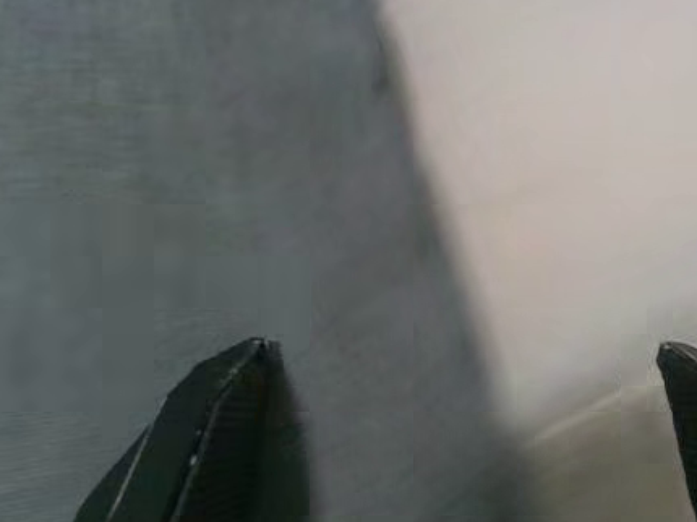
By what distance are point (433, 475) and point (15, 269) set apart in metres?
0.08

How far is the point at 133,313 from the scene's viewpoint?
0.11 metres

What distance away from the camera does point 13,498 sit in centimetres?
10.2

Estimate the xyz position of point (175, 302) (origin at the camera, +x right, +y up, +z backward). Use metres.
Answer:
(-0.028, -0.007, -0.111)

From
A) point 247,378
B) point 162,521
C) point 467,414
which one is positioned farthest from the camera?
point 467,414

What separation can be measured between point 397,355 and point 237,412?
0.03m

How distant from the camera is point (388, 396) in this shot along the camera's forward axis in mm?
114

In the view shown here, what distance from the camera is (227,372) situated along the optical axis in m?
0.09

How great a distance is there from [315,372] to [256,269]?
25 millimetres

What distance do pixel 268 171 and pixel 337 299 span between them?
0.03m

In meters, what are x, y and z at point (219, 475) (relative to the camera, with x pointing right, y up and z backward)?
(-0.016, -0.027, -0.085)

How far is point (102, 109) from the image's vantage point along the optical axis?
0.424ft

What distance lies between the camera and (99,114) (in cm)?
12.9

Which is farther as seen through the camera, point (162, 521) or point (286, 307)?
point (286, 307)

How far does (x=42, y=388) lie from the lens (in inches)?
4.33

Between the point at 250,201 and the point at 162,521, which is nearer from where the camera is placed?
the point at 162,521

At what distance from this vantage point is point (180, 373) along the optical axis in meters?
0.11

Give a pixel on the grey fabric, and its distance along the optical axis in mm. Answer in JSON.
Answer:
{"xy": [107, 136], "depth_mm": 130}
